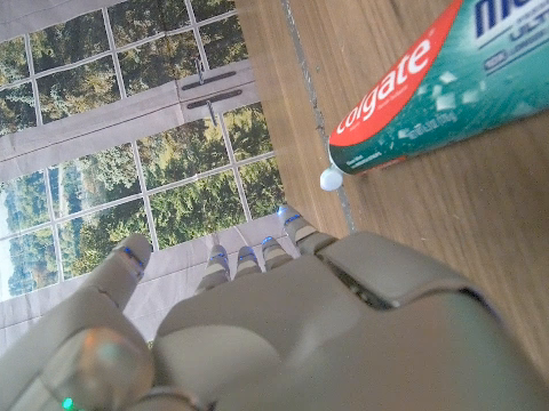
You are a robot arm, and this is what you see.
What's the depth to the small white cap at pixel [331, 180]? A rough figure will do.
0.21 m
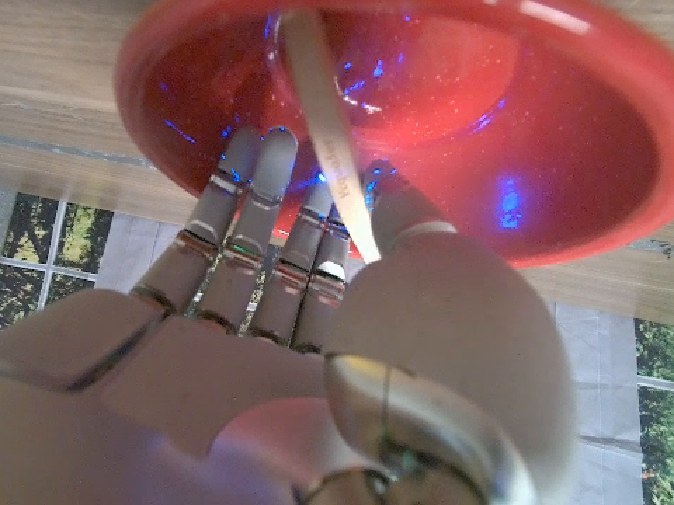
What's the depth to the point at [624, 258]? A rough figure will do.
0.27 m
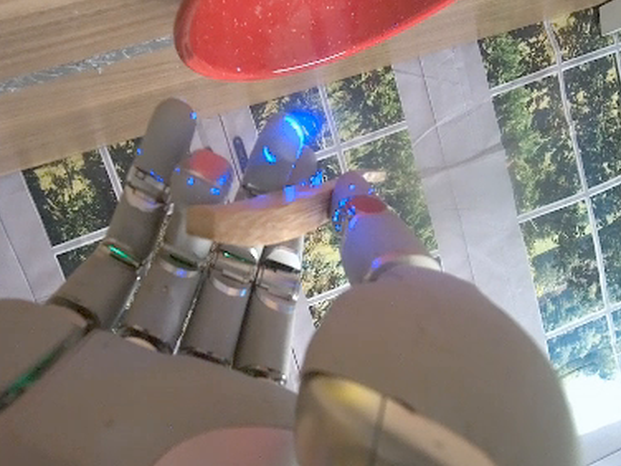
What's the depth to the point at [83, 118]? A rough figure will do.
0.36 m
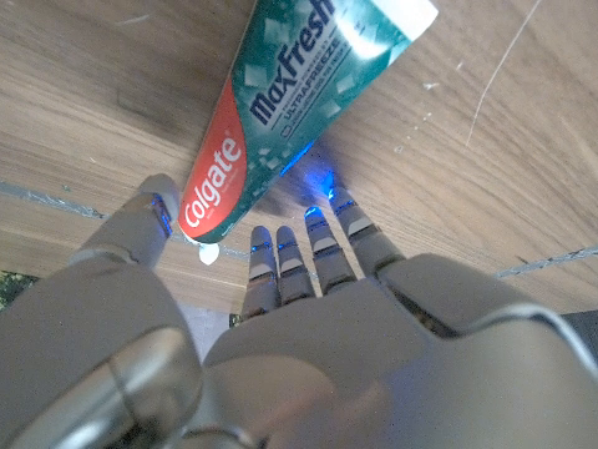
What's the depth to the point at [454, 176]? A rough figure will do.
0.18 m
